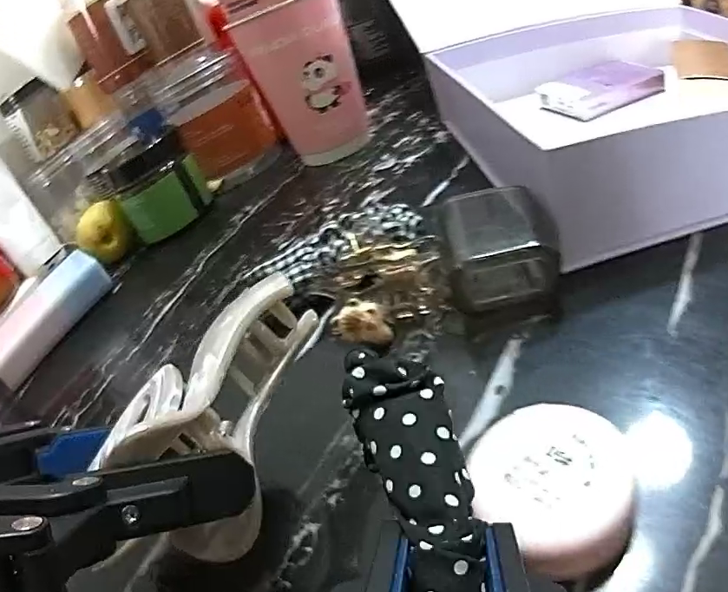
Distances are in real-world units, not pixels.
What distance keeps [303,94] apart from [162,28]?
6.21 inches

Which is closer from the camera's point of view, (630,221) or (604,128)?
(630,221)

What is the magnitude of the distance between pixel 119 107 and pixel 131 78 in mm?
31

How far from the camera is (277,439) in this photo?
0.678 feet

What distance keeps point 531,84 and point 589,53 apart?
0.182 feet

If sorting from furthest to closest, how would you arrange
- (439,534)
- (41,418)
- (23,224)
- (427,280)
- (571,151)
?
1. (23,224)
2. (41,418)
3. (427,280)
4. (571,151)
5. (439,534)

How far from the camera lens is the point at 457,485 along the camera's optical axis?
0.361 ft

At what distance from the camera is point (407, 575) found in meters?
0.096

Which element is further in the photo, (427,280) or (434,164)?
(434,164)

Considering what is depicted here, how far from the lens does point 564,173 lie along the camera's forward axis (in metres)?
0.192

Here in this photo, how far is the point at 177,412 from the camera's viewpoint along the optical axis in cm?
13.7

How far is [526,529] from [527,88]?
35.4cm

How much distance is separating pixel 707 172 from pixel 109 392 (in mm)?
328

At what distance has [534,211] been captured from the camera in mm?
204

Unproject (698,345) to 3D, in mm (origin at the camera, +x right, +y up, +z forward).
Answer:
(119, -14, 165)

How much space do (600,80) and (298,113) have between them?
0.714ft

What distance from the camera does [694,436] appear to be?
13.9 centimetres

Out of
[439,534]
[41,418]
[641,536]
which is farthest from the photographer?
[41,418]

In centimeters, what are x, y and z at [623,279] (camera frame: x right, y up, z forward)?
(10.6, 1.0, 20.3)

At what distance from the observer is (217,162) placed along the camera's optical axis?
436mm

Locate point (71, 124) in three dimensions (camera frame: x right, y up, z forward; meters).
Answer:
(-0.296, 0.183, 0.464)

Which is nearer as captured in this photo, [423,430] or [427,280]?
[423,430]

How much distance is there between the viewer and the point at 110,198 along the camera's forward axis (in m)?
0.445
